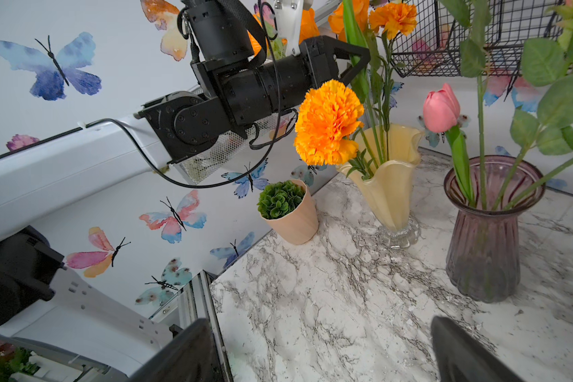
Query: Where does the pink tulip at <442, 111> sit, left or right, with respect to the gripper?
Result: Right.
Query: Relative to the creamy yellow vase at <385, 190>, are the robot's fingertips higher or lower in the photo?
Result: Lower.
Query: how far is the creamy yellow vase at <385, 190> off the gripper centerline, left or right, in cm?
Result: 11.2 cm right.
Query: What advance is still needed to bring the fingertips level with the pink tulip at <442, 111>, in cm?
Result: Approx. 19.3 cm.
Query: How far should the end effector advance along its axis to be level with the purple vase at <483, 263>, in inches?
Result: Approx. 7.4 in.
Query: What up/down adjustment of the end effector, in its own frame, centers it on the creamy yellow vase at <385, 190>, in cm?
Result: 6.4 cm down.
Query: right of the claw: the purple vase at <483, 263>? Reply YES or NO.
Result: YES.
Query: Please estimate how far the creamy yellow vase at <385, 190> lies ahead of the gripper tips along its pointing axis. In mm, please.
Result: Approx. 283 mm.
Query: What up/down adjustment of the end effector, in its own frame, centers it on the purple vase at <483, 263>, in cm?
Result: 12.4 cm down.
